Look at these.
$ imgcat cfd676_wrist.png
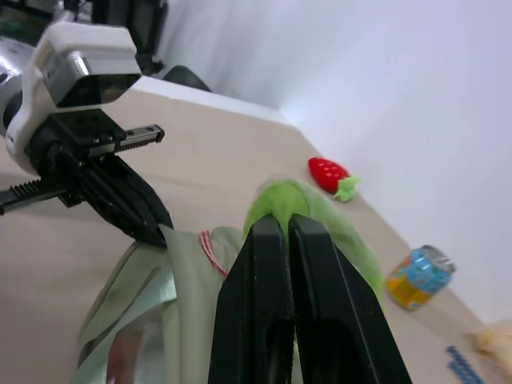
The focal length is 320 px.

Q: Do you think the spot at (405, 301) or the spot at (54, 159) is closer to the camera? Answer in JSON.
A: {"estimate": "spot at (54, 159)"}
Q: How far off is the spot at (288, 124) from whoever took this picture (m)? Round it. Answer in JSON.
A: {"estimate_m": 0.91}
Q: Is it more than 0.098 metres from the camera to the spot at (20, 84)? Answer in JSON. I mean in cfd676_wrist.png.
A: {"estimate": true}
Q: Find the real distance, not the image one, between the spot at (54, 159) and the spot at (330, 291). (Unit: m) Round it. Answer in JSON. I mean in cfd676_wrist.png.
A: {"estimate_m": 0.19}
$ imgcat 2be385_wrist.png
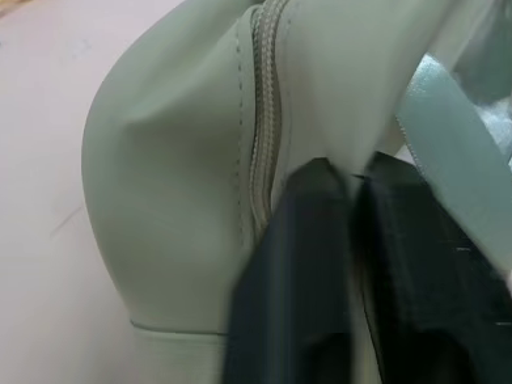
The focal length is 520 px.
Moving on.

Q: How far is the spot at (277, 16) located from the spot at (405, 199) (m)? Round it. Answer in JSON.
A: {"estimate_m": 0.05}
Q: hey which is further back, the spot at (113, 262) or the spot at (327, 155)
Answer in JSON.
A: {"estimate": "spot at (113, 262)"}
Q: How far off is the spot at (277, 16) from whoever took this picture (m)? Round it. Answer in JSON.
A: {"estimate_m": 0.11}
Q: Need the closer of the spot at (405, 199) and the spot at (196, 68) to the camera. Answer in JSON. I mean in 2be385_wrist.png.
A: {"estimate": "spot at (405, 199)"}
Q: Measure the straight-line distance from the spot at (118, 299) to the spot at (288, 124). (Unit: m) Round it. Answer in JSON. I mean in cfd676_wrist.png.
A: {"estimate_m": 0.78}
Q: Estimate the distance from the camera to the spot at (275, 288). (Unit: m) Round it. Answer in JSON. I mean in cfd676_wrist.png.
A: {"estimate_m": 0.06}
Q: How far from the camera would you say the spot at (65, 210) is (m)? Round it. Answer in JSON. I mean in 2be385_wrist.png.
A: {"estimate_m": 0.29}
